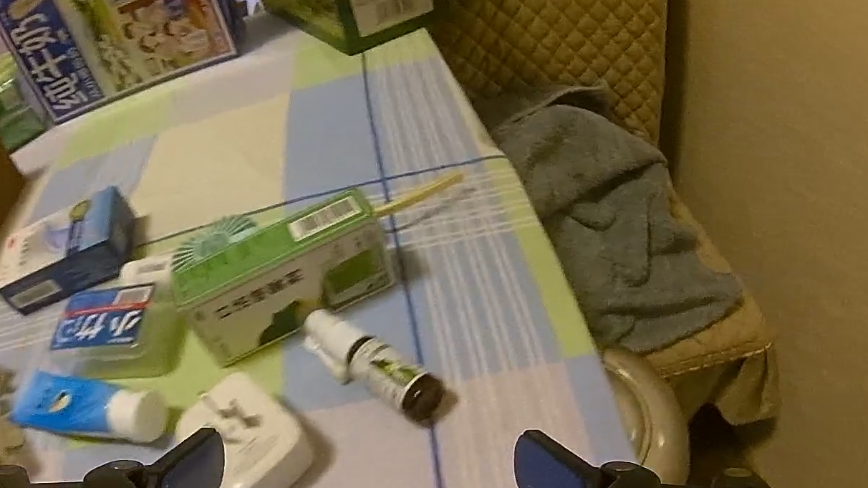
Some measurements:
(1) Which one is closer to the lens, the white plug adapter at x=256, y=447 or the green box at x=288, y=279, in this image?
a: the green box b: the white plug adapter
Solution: b
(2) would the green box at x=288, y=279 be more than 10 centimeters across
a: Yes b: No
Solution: b
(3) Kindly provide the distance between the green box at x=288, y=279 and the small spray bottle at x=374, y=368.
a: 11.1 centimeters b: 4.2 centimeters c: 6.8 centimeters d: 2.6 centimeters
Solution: c
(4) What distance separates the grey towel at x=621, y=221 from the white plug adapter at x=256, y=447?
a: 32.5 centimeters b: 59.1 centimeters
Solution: b
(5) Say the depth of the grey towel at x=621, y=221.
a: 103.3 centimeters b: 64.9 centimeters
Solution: b
